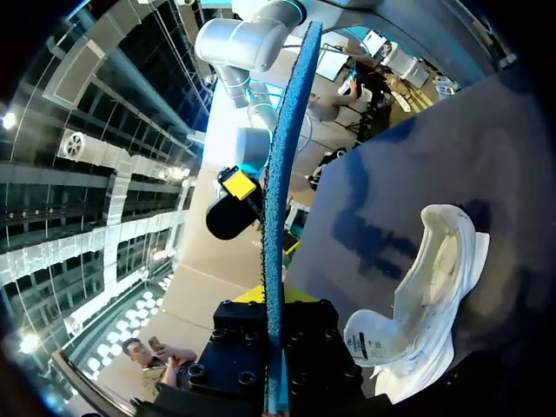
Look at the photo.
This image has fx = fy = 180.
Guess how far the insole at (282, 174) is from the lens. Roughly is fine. 6 cm from the camera.
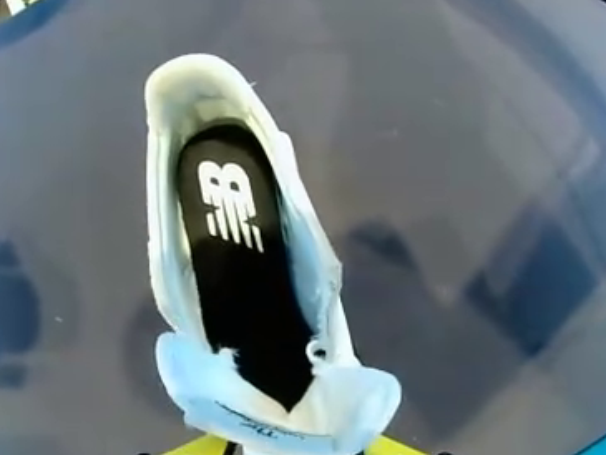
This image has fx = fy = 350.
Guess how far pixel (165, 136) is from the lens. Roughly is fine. 16 cm from the camera.
